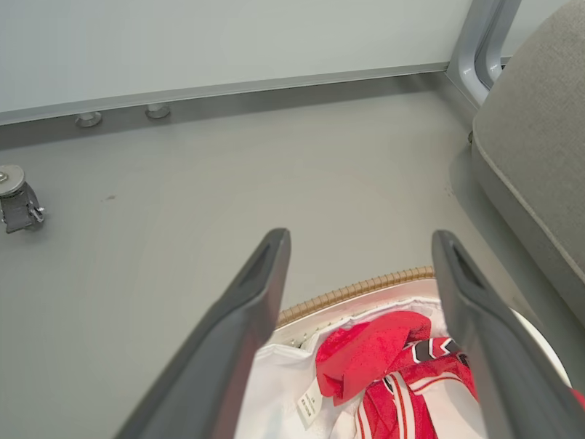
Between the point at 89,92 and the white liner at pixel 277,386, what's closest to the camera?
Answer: the white liner at pixel 277,386
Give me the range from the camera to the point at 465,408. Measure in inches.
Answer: 12.3 inches
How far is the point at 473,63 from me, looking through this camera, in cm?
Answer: 68.0 centimetres
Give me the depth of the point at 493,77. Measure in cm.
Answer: 68.8 centimetres
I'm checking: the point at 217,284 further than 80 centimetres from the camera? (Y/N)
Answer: N
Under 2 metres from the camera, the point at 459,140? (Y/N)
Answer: Y
